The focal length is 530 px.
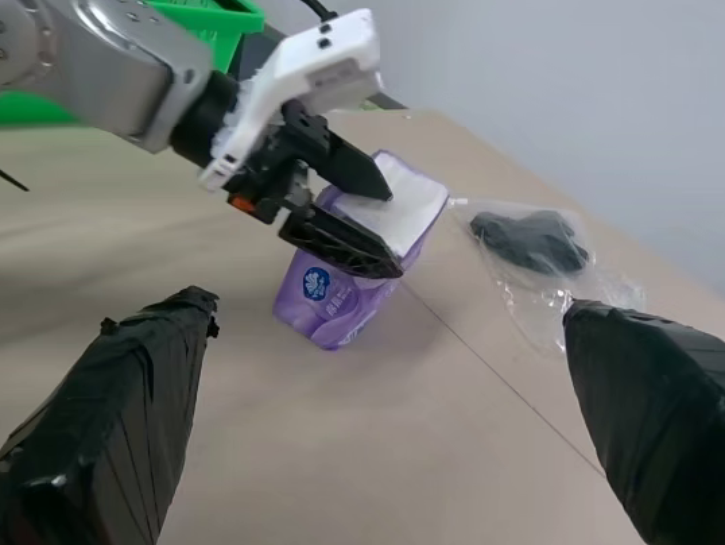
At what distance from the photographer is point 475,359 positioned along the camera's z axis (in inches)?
15.60

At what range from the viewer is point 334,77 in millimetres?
232

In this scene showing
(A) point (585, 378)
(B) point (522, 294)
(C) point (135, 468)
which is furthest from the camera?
(B) point (522, 294)

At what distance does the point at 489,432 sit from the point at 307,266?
0.157 m

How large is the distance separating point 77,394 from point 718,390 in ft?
0.248

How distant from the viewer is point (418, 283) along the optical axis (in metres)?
0.452

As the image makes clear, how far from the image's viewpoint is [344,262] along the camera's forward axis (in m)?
0.309

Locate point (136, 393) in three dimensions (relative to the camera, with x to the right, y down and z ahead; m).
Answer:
(-0.028, 0.015, 0.065)

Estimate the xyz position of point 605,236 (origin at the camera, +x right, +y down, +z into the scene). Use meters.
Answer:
(0.270, -0.040, 0.608)

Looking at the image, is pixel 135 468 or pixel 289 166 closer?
pixel 135 468

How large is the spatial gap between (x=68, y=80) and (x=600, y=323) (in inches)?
8.81

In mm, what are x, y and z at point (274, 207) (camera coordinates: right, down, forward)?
(-45, -33, 272)

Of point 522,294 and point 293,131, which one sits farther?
point 522,294

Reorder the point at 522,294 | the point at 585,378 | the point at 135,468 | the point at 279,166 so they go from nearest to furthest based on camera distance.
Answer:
1. the point at 135,468
2. the point at 585,378
3. the point at 279,166
4. the point at 522,294

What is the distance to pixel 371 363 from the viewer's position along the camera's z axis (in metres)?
0.365

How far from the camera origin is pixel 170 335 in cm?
7.7

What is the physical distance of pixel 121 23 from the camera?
21.5cm

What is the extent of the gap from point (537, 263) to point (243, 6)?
0.398 meters

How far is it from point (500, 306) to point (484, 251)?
0.074 metres

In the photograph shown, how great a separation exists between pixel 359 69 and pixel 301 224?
3.42 inches

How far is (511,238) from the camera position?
506mm

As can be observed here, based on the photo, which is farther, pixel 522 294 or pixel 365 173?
pixel 522 294

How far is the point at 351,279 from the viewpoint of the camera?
1.069ft
